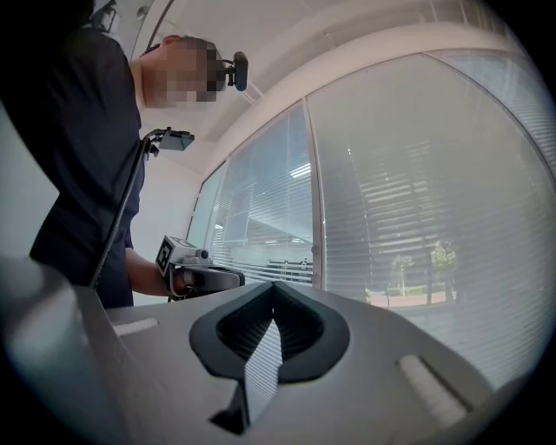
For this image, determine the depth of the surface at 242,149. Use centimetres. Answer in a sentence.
The z-distance from the camera to the surface at 242,149 is 121.4 centimetres.
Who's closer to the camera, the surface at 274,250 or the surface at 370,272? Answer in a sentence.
Of the surface at 274,250 and the surface at 370,272, the one in front from the camera's view is the surface at 370,272.
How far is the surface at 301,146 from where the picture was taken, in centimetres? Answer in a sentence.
The estimated depth of the surface at 301,146 from the camera is 67.3 centimetres.
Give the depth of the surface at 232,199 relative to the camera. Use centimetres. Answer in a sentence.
From the viewpoint of this photo, the surface at 232,199 is 101.5 centimetres away.
